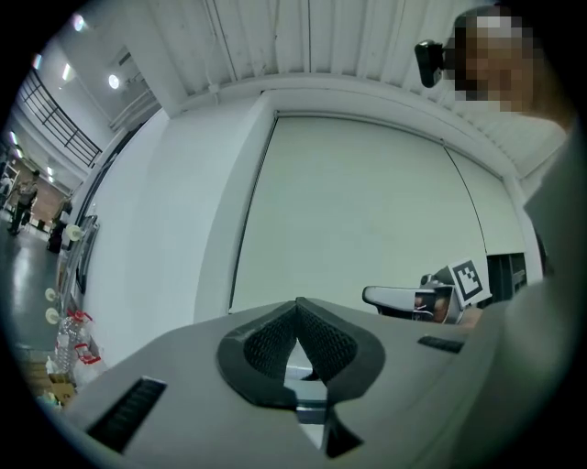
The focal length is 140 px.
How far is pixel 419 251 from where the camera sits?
54.2 cm

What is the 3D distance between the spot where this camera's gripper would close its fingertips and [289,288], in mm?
453

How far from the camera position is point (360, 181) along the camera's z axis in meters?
0.683

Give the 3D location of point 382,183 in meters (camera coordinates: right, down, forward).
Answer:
(0.498, -0.281, 0.675)

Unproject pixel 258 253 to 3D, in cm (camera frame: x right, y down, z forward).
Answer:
(-15.6, 8.6, 58.5)

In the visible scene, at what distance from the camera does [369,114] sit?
841 mm

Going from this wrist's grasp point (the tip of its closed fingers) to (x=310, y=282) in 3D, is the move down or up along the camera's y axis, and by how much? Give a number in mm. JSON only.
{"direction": "down", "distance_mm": 144}

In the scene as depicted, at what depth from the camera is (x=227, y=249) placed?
0.516 meters

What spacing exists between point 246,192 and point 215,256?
13.69 inches

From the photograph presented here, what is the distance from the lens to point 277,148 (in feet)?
2.617

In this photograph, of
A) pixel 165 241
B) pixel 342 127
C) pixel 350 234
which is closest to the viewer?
pixel 165 241

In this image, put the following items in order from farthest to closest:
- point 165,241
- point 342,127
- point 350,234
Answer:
point 342,127 > point 350,234 > point 165,241

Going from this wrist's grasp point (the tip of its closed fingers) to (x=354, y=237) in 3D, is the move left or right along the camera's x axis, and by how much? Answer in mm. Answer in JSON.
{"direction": "right", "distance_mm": 260}

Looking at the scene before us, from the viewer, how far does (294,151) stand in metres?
0.779

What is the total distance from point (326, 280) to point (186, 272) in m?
0.504

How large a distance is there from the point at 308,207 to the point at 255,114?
2.166 ft

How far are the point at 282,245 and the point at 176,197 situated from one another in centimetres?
51.1

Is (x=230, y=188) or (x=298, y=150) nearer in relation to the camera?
(x=230, y=188)

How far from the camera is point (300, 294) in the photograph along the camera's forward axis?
1.702 feet

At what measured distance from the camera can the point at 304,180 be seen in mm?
698

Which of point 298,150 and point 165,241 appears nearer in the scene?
point 165,241

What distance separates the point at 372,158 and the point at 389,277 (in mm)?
712

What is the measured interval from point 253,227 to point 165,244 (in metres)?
0.372

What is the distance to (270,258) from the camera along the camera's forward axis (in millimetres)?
574

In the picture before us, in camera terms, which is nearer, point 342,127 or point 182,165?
point 182,165

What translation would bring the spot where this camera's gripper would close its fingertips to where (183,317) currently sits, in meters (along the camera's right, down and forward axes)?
(-0.350, 0.209, 0.212)

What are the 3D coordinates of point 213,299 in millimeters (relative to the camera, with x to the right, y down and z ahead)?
(-284, 235, 418)
